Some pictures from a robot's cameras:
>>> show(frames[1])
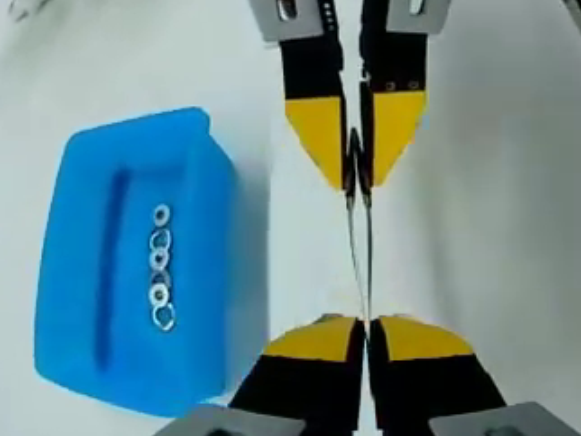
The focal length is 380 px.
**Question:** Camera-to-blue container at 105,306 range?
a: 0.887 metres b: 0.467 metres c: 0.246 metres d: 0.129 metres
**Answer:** c

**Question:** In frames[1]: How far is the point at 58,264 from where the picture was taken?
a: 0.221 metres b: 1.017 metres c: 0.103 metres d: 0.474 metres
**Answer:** a

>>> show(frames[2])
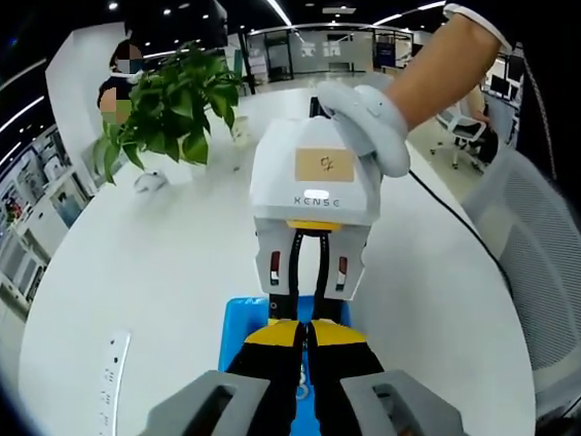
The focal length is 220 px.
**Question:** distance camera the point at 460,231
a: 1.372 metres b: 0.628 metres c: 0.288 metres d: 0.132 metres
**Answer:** c

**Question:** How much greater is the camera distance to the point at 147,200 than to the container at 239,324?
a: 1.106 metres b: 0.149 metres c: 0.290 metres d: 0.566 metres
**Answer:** c

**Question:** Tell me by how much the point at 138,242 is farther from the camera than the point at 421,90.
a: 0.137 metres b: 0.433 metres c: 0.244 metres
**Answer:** c

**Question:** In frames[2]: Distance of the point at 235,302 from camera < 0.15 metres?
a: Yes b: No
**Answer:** b

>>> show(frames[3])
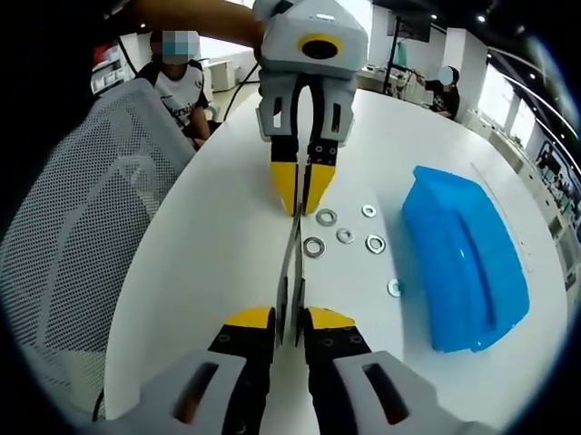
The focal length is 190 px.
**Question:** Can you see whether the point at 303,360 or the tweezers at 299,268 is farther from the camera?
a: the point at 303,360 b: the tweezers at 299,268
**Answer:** b

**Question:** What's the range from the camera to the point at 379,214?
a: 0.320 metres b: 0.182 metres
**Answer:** b

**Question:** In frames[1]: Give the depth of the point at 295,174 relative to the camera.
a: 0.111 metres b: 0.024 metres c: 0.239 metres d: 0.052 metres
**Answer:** c

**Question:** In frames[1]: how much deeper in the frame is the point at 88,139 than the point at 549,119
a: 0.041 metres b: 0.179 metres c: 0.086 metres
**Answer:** a

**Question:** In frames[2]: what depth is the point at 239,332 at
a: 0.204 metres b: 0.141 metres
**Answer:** a

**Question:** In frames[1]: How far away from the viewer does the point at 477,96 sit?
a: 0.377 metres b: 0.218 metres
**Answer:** b

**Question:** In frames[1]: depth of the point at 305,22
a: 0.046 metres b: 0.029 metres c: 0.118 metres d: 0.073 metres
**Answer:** c

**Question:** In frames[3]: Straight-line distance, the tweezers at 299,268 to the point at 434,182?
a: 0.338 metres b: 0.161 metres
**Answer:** b

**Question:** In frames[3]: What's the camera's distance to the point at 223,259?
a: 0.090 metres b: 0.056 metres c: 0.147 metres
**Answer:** c

